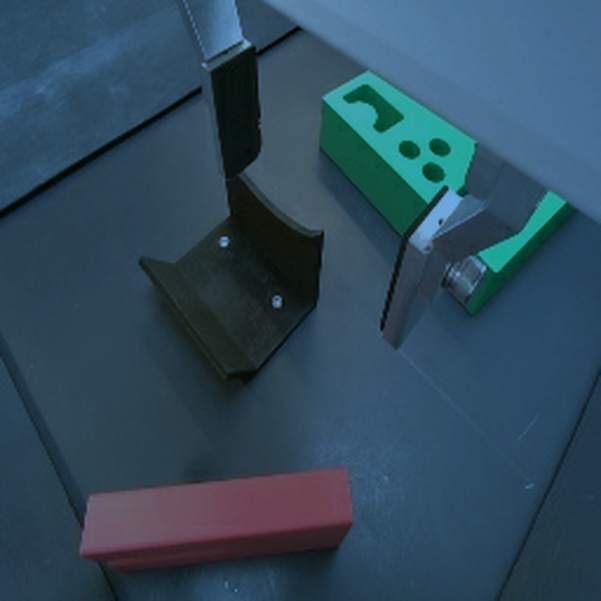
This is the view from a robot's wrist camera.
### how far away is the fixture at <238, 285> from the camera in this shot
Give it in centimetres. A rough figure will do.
34 centimeters

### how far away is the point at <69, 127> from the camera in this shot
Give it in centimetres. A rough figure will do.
41 centimeters

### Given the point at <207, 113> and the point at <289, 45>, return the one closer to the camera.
the point at <207, 113>

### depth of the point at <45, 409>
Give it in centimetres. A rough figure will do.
30 centimeters

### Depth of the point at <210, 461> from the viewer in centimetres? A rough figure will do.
28 centimeters

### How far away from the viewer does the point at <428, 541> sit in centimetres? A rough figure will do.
26 centimeters

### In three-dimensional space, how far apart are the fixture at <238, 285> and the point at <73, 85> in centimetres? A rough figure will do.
27 centimeters

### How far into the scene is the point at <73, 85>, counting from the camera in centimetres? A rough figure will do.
41 centimeters

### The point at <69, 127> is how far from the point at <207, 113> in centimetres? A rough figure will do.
16 centimeters

